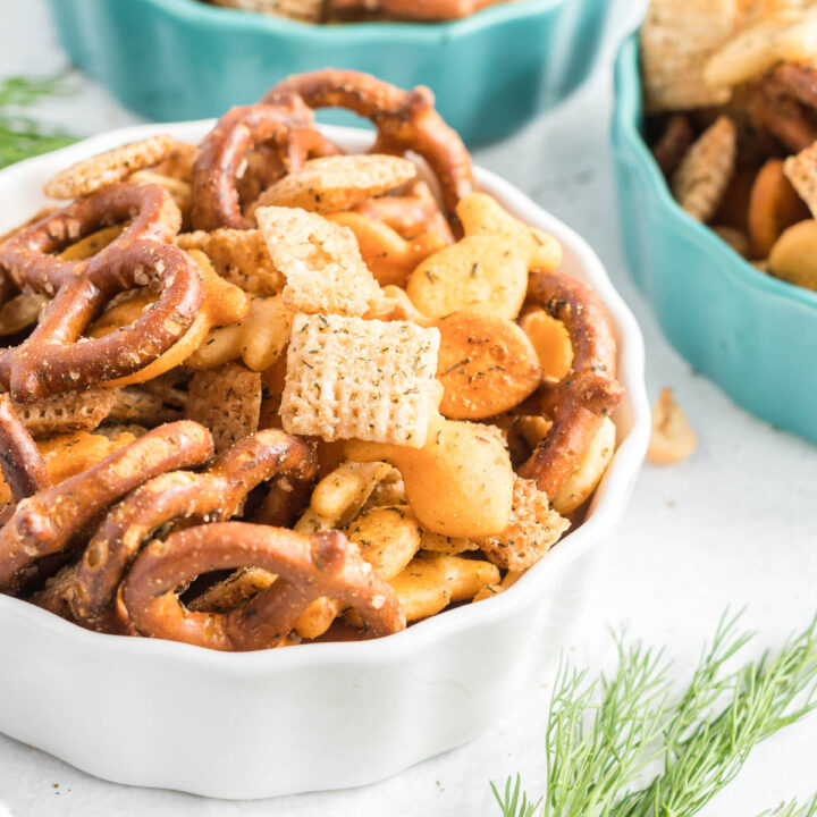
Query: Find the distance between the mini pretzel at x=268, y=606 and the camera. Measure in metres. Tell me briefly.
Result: The depth is 0.279 m.
